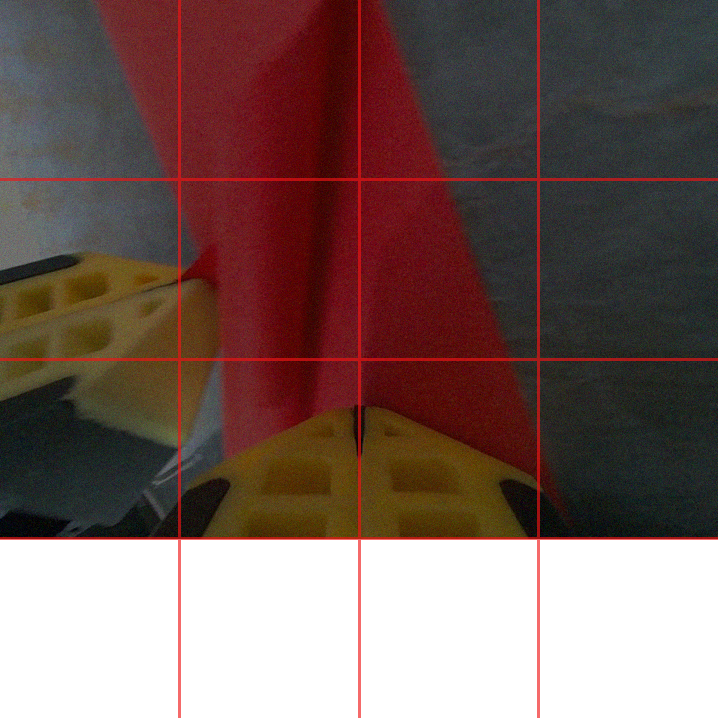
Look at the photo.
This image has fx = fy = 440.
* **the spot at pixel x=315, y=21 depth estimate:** 7.2 cm.
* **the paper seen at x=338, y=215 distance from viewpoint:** 8.3 cm.
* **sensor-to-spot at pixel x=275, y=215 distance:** 9.2 cm.
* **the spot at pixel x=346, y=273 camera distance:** 8.5 cm.
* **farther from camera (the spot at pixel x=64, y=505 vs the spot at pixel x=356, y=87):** The spot at pixel x=64, y=505.
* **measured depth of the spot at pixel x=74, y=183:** 27.3 cm.
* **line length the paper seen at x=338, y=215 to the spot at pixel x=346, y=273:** 1.1 cm.
